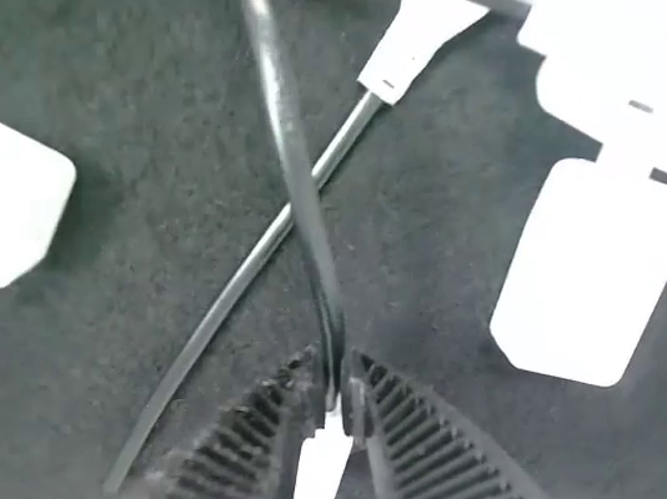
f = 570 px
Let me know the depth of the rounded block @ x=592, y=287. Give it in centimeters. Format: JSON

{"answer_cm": 14.5}

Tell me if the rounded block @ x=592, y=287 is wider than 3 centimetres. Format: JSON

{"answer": true}

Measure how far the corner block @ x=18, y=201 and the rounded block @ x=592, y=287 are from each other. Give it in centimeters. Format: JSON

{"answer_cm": 14.0}

